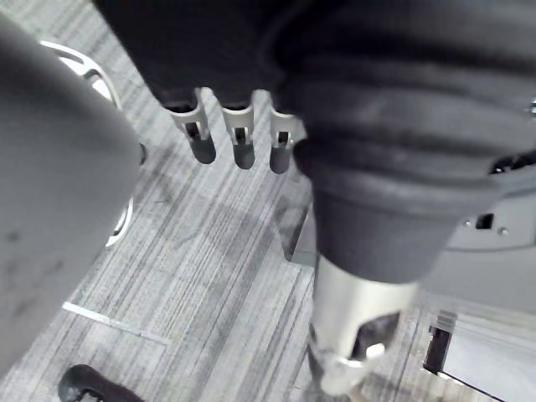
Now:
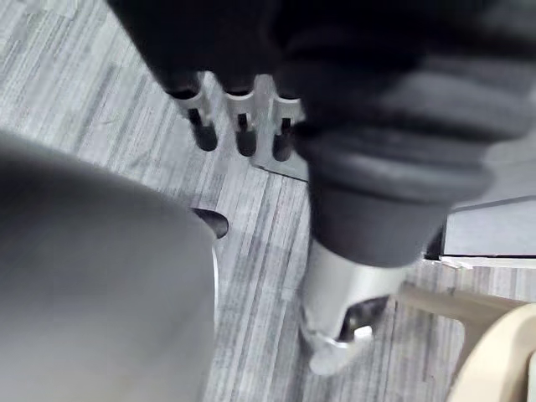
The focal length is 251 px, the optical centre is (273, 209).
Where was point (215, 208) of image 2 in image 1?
[244, 299]
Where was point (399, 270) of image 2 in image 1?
on the gripper
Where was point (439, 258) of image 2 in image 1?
[437, 373]
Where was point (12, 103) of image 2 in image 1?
hidden
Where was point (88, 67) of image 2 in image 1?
[151, 140]
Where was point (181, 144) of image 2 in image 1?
[224, 231]
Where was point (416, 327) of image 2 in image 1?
out of view
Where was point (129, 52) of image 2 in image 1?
hidden
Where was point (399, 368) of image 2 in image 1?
out of view
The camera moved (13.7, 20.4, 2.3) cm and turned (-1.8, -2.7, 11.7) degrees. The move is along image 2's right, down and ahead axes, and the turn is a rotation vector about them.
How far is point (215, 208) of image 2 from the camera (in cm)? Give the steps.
Same point in image 1: (244, 299)
Lens distortion: small
Without the rotation = (244, 299) rotated by (1.8, 2.7, -11.7) degrees = (274, 293)
Parallax in y = 293 - 208 = 85 px
Pixels from centre = 293 - 209 = 84 px
Depth = (focal length · move down - pixels from centre · move ahead) / parallax = (251 · 20.4 - 84 · 2.3) / 85 = (5120.4 - 193.2) / 85 = 4927.2 / 85 = 58.0 cm
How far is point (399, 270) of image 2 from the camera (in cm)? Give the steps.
Same point in image 1: it moves with the camera, so can't triangulate
Depth by eye ≈ 6.8 cm
